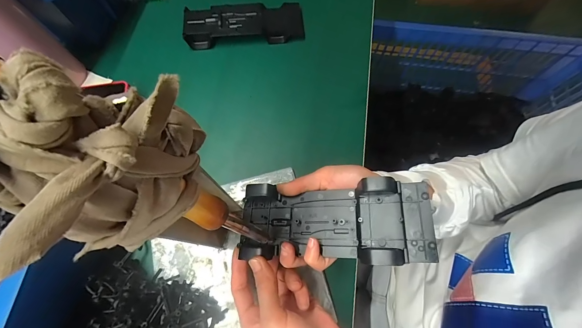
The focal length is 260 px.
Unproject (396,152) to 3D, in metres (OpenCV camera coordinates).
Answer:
(0.435, -0.049, 1.095)

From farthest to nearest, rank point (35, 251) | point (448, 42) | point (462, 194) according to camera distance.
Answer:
point (448, 42), point (462, 194), point (35, 251)

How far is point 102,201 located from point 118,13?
0.497 meters

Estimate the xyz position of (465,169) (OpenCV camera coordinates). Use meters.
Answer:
(0.225, 0.007, 0.341)

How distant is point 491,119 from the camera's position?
43.41 inches

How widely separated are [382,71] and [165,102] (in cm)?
110.4

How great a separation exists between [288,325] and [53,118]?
223 mm

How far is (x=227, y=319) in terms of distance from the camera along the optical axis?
304mm

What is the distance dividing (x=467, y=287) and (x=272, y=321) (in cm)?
19.7

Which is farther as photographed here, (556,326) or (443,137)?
(443,137)

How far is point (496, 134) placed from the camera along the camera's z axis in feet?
3.273

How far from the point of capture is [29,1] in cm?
36.8

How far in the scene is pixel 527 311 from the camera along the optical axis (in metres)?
0.210

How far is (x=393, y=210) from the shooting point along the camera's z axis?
249 mm

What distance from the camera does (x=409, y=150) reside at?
1.081m

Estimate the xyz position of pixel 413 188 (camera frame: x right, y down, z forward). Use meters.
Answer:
(0.116, 0.023, 0.249)

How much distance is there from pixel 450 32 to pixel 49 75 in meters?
1.070

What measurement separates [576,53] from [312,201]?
1.209 m

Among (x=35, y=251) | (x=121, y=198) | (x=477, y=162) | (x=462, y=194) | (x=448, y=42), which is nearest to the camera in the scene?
(x=35, y=251)

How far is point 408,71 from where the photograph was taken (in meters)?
1.069

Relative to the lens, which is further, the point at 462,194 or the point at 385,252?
the point at 462,194

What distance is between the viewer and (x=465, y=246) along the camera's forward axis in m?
0.352

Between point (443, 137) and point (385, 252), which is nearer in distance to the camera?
point (385, 252)
